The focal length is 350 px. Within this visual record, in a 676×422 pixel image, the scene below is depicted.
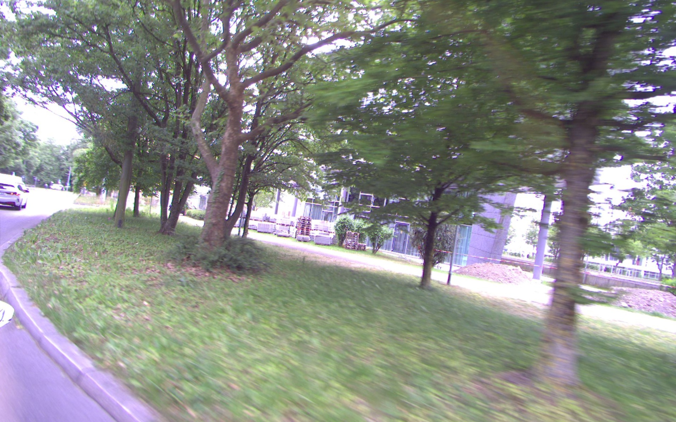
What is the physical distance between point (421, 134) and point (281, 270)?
6.65 meters

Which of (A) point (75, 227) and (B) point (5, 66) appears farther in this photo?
(B) point (5, 66)

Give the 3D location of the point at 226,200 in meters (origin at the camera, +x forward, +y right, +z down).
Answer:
(8.13, -2.65, -0.46)

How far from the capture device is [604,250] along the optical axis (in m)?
3.37

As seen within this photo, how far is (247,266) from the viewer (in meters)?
7.36

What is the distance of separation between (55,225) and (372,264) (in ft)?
39.8

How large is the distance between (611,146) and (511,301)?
27.1 ft

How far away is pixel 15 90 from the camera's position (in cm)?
1602

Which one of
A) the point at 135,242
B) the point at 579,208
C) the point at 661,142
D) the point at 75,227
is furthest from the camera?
the point at 75,227

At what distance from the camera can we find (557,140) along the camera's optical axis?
124 inches

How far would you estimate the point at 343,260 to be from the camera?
15822mm

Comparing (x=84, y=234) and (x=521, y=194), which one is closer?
(x=521, y=194)

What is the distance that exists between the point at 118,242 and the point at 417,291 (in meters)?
8.76

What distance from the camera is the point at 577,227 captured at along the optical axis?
3432mm

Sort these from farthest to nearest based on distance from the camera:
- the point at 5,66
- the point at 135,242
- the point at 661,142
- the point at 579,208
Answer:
the point at 5,66
the point at 135,242
the point at 579,208
the point at 661,142

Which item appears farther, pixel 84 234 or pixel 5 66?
pixel 5 66

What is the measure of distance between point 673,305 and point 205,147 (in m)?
16.2

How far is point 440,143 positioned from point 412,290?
5.12 m

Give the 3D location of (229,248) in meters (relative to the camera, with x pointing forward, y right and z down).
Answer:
(8.55, -2.70, 0.66)

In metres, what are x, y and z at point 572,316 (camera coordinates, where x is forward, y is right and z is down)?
(3.43, 2.30, 0.91)

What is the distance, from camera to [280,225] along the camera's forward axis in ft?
94.4

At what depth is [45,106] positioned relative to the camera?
1891cm

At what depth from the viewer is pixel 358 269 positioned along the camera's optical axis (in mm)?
12754
